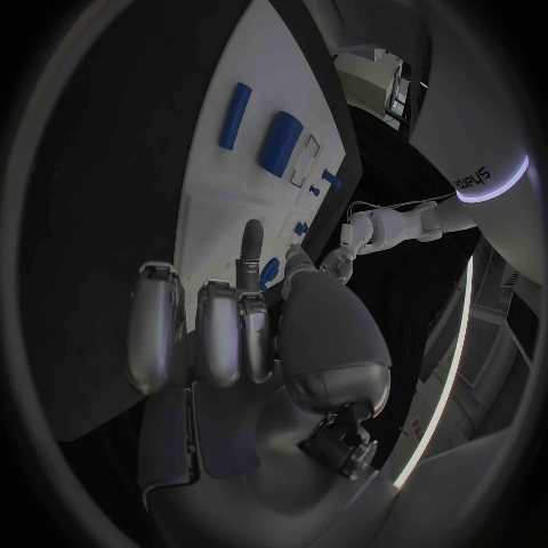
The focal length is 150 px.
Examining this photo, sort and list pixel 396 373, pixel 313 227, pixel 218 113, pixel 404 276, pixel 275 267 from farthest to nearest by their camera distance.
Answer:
pixel 404 276 → pixel 396 373 → pixel 313 227 → pixel 275 267 → pixel 218 113

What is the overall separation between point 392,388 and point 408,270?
789 mm

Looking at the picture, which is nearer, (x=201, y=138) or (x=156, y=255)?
(x=201, y=138)

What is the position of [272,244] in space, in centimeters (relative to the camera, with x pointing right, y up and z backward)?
(0.5, 4.9, -32.6)

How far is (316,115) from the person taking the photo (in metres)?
0.192

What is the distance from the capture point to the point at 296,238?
400 mm

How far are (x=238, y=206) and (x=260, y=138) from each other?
2.84 inches

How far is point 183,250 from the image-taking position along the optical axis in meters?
0.158

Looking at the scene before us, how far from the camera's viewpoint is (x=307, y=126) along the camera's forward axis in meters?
0.194

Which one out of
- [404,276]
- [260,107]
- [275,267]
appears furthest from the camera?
[404,276]

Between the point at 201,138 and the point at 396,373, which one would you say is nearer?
the point at 201,138

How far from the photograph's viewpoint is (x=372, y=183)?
1.102 metres

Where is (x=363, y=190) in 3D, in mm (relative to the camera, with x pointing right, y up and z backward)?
(837, 598, -1147)

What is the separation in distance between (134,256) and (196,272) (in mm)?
81

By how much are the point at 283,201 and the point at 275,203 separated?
22 mm

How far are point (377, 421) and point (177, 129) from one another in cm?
134.0

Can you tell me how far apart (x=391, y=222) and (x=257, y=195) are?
490 mm

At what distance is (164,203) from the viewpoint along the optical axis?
0.396 feet

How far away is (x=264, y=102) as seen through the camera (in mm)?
127

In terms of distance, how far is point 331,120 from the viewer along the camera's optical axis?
224mm

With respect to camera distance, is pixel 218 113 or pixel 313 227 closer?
pixel 218 113

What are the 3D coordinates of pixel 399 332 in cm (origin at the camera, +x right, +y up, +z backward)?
(102.6, -37.6, -93.3)

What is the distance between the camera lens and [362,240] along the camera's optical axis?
1.460 ft
